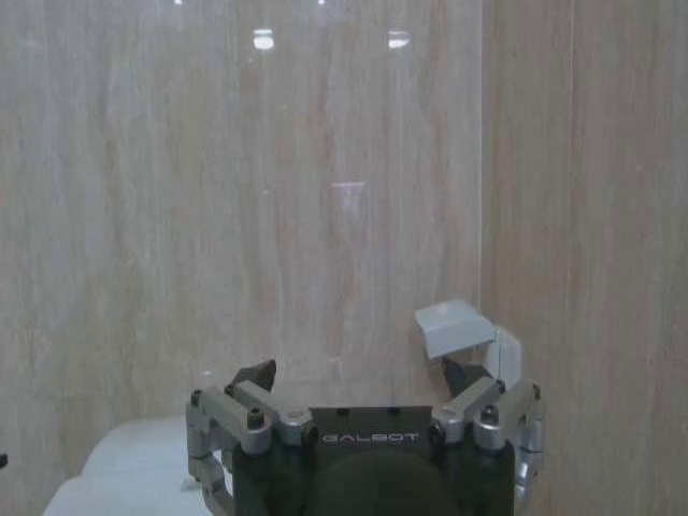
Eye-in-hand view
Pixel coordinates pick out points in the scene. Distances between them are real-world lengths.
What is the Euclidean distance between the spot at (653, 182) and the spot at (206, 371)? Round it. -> 68 centimeters
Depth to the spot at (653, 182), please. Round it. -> 32 centimeters
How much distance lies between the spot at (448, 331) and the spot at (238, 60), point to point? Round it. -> 51 centimeters
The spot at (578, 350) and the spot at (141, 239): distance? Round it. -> 70 centimeters
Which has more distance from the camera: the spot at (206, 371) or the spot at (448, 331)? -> the spot at (206, 371)
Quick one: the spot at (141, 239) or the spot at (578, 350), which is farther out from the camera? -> the spot at (141, 239)
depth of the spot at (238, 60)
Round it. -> 63 centimeters
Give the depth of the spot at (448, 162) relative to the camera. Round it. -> 66 centimeters
